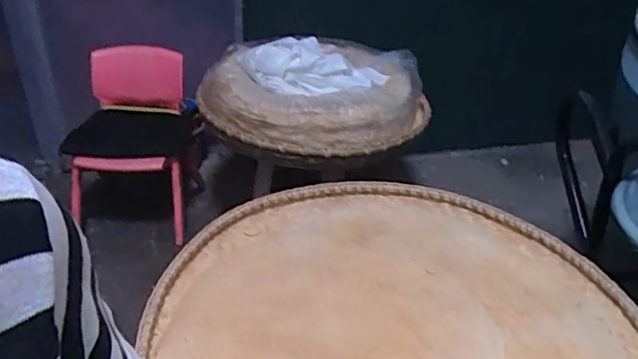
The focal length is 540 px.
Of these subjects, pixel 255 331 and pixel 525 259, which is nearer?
pixel 255 331

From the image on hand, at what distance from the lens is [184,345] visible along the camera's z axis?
2.731 feet

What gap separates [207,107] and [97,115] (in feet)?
1.91

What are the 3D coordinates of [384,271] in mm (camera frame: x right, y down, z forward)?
(121, 171, 1006)

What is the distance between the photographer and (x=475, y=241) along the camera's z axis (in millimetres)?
1097

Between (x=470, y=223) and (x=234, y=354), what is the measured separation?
0.57m

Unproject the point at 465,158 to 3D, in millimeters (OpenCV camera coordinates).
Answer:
(560, -80, 2060)

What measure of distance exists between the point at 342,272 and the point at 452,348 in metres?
0.25

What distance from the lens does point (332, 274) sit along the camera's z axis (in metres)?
1.02

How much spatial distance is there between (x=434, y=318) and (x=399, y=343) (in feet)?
0.27

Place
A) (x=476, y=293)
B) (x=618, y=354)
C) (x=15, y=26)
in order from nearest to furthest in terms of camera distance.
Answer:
(x=618, y=354)
(x=476, y=293)
(x=15, y=26)

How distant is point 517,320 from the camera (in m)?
0.92

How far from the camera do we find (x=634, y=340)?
0.85m

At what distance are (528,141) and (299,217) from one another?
1266 millimetres

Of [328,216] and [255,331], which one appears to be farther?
[328,216]

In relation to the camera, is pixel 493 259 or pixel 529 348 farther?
pixel 493 259

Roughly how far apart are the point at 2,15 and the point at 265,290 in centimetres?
147.2

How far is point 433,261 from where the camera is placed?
40.05 inches

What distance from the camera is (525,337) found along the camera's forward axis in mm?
895

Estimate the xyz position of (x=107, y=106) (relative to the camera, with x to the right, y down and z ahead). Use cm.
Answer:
(-74.1, -25.5, 189.4)

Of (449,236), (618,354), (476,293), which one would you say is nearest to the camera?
(618,354)

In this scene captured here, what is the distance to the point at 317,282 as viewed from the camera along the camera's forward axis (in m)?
1.00

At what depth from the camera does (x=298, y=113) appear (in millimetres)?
1354
